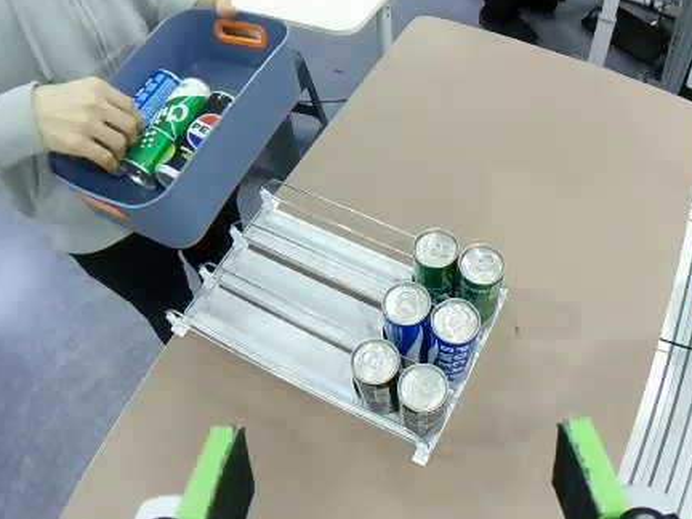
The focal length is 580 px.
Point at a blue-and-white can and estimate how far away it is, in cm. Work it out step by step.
Location: (407, 301)
Endpoints: (385, 322), (428, 322)
Span in the image = 428 − 385 = 43 px
Actual span ≈ 4.5 cm
Depth = focal length × actual span ÷ span in the image = 580 × 4.5 ÷ 43 = 60.7 cm
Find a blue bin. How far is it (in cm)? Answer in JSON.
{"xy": [239, 56], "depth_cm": 69.0}
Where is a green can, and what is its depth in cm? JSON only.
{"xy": [154, 146], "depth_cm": 58.5}
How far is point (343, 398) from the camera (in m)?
0.687
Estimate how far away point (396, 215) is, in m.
0.833
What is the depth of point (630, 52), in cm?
247.1
